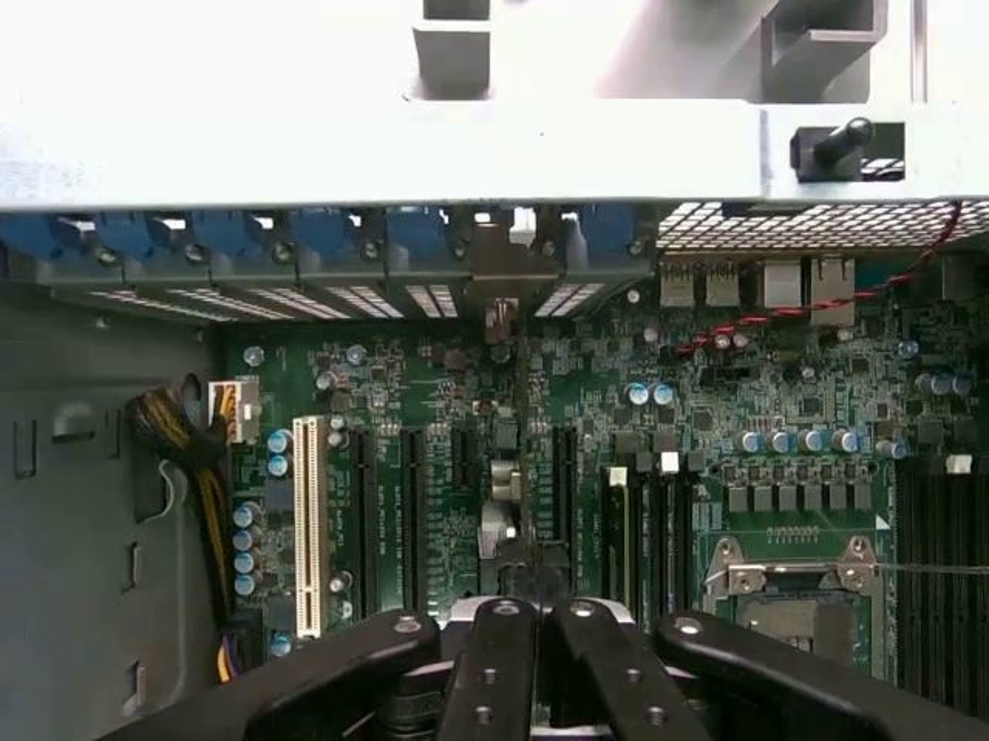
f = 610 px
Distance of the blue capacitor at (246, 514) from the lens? It's 9.5 inches away.
